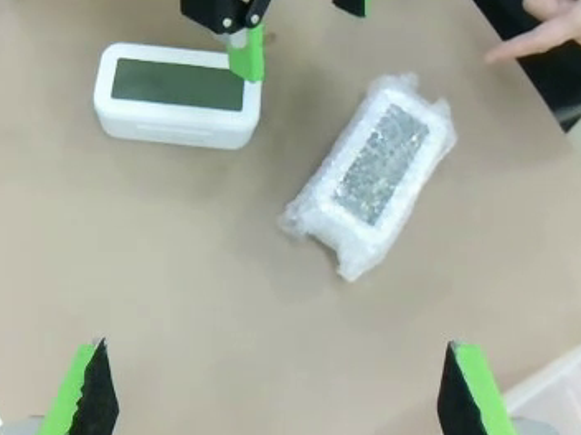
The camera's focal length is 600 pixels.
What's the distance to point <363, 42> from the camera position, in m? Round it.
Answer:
0.58
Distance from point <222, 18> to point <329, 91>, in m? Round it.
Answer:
0.29
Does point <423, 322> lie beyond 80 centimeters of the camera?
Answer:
No
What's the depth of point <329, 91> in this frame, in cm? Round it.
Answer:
55
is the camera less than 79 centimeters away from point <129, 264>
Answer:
Yes
